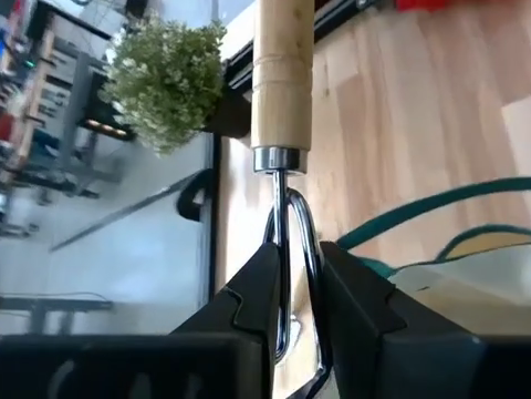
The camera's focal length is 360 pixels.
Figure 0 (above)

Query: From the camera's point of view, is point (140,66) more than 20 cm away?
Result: Yep
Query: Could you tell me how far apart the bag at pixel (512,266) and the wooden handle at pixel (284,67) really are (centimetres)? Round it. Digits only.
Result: 15
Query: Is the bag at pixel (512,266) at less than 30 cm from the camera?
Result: Yep
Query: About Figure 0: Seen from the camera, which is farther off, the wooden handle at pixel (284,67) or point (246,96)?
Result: point (246,96)
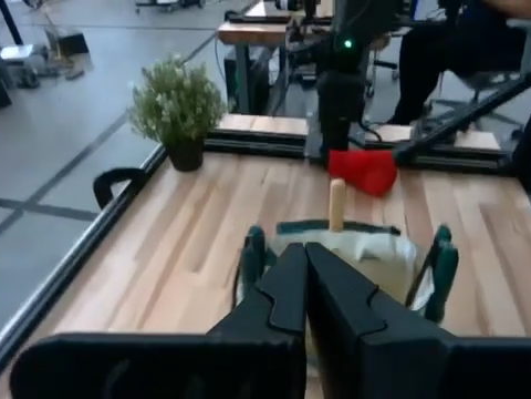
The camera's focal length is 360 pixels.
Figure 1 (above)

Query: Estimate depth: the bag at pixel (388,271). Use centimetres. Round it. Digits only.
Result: 40
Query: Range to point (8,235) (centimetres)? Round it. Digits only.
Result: 191
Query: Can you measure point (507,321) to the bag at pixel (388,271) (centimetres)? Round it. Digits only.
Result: 21
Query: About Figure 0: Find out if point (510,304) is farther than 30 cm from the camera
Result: Nope
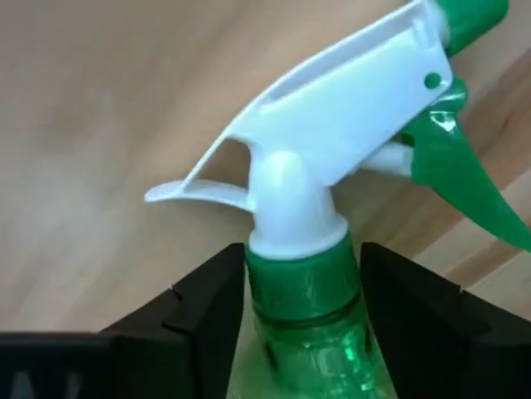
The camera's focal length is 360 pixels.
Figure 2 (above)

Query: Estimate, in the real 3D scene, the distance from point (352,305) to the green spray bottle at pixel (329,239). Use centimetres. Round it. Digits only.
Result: 2
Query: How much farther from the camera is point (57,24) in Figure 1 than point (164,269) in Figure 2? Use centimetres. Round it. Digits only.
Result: 436
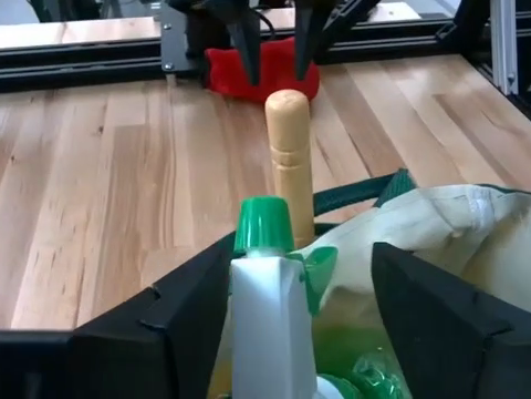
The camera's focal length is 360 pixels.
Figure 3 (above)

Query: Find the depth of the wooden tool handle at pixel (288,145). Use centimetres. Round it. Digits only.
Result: 14
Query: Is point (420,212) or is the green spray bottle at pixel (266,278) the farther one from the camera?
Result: point (420,212)
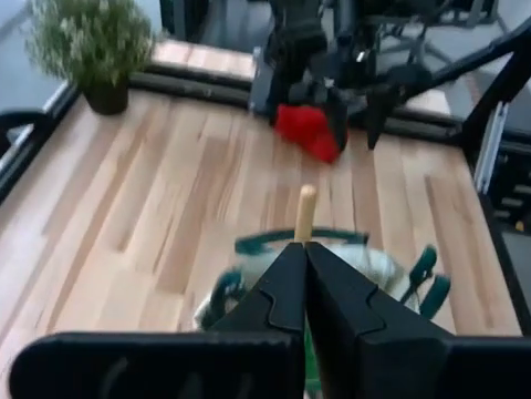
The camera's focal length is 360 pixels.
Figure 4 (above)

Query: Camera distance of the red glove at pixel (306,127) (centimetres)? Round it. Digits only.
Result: 61
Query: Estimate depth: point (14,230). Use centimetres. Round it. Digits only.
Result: 47
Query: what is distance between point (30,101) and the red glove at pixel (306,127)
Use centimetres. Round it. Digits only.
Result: 187
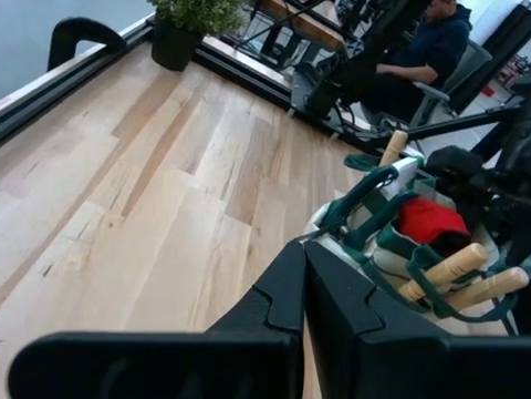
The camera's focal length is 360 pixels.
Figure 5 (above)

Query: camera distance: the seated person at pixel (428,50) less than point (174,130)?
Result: Nope
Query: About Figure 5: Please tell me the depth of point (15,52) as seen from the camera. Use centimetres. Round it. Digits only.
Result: 191
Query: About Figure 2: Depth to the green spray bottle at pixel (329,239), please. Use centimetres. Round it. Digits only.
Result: 9
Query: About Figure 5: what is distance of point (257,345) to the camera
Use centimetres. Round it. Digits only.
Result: 3
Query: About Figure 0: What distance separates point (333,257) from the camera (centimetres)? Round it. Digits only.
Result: 9
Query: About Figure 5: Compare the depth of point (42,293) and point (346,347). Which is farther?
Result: point (42,293)
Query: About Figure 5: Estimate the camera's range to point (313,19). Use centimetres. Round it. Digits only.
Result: 170
